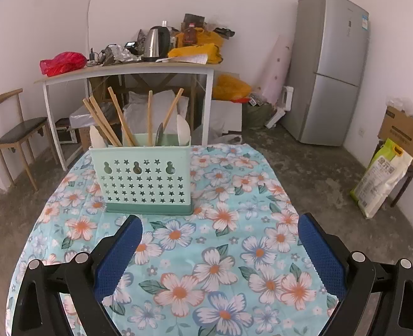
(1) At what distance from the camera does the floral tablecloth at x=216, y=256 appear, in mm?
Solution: Roughly 287 mm
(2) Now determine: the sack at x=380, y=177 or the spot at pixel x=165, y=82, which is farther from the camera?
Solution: The spot at pixel x=165, y=82
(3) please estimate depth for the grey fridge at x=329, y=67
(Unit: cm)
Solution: Roughly 132.8 cm
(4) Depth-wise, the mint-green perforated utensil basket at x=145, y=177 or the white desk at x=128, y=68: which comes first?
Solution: The mint-green perforated utensil basket
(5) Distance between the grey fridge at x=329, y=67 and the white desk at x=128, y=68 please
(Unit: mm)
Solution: Roughly 1651 mm
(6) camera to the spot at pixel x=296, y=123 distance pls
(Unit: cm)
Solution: Roughly 184.8 cm
